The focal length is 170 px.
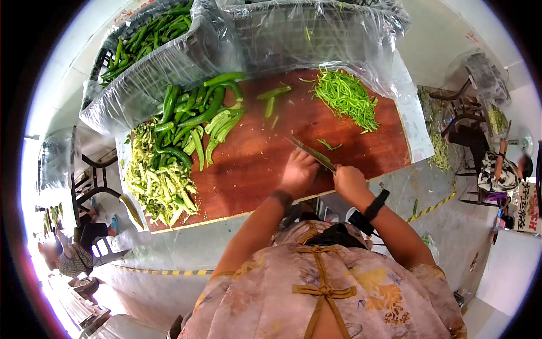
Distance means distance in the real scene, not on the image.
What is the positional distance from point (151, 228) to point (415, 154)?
1011 millimetres

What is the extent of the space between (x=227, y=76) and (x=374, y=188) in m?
1.290

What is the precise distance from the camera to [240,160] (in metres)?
0.476

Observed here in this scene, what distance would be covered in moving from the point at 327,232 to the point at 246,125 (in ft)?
1.179

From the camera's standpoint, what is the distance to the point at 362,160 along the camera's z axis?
0.503 meters

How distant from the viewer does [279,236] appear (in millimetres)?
416

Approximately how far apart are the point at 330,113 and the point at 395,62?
0.433 m

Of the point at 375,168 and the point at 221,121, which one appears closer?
the point at 221,121

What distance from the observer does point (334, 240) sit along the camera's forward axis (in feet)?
1.177

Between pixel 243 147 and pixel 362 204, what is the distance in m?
0.346

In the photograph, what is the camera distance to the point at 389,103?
0.502m

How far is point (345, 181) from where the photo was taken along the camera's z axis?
381 millimetres

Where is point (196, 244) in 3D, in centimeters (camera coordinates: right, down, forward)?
(-71.4, 51.5, 117.3)

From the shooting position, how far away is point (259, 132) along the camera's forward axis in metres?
0.477

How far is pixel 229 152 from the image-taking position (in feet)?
1.559

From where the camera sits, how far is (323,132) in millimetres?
494

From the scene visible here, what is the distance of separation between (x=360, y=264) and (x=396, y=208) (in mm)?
1509

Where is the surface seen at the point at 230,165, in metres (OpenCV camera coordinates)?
(-0.160, -0.039, 0.476)

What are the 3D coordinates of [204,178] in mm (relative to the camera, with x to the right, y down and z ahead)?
(-239, -2, 470)
